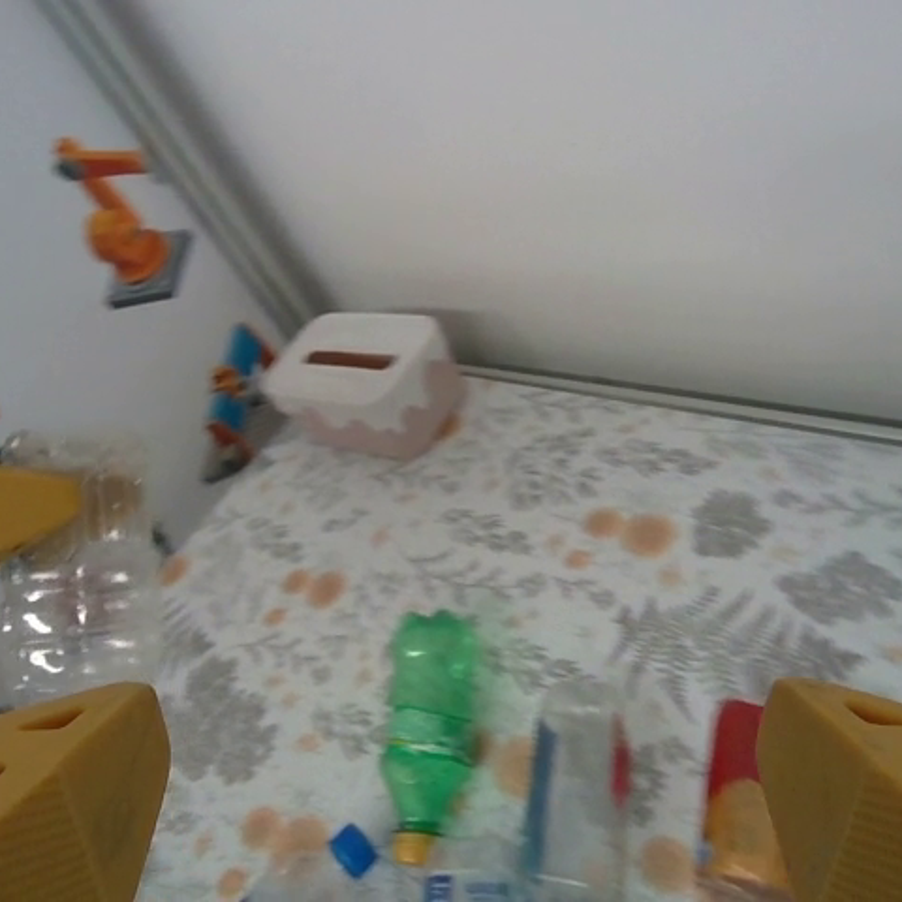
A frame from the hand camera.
- forward distance from the fingertips along the gripper's pointing direction to the green bottle at <429, 743>: 27.3 centimetres
- the green bottle at <429, 743> horizontal side vs hand: left
